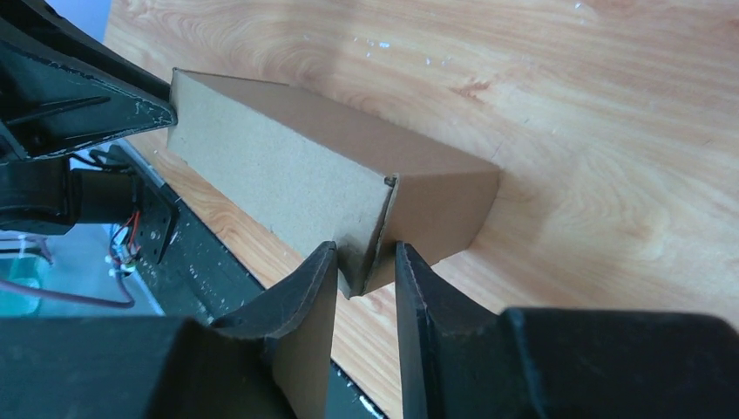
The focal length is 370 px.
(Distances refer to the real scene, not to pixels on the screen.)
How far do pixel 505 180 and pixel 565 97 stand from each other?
5.0 centimetres

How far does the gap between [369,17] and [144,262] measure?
373 millimetres

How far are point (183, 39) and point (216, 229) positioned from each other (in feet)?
0.728

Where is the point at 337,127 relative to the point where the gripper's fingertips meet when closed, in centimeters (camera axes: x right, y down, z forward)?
(-0.8, -5.8, 4.1)

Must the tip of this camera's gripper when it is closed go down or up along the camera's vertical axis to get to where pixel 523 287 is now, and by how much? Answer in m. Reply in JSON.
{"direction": "down", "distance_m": 0.024}

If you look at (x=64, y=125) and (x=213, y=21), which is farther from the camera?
(x=213, y=21)

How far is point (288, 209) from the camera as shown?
16.3cm

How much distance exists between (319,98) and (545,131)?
0.505 feet

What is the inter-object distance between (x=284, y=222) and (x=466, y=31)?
0.153 meters

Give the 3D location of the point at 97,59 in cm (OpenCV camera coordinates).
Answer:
(-15.8, -8.6, 21.7)

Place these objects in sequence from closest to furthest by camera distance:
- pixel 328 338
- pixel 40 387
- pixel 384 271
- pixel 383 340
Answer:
pixel 40 387
pixel 328 338
pixel 384 271
pixel 383 340

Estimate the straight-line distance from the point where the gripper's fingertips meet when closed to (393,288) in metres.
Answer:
0.101

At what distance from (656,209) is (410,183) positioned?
115 mm

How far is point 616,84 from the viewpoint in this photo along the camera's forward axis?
17.2 centimetres

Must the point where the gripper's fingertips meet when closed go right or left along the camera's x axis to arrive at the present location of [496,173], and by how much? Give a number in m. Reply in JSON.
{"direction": "right", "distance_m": 0.074}

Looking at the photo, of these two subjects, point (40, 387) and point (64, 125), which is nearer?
point (40, 387)

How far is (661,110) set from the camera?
0.162m

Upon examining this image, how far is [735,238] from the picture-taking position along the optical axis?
147 millimetres

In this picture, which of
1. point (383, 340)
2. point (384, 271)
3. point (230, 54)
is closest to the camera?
point (384, 271)

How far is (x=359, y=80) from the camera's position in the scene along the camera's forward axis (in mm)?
263

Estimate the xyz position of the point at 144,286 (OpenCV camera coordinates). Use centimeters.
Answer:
(-26.2, 9.4, 43.9)

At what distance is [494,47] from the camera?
20.6cm

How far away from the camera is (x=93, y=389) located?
3.0 centimetres

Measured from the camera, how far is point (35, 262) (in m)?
0.652

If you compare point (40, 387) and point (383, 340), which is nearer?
point (40, 387)

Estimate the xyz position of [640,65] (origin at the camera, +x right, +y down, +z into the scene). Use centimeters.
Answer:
(12.4, -6.4, 16.6)

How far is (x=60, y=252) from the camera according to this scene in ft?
2.035
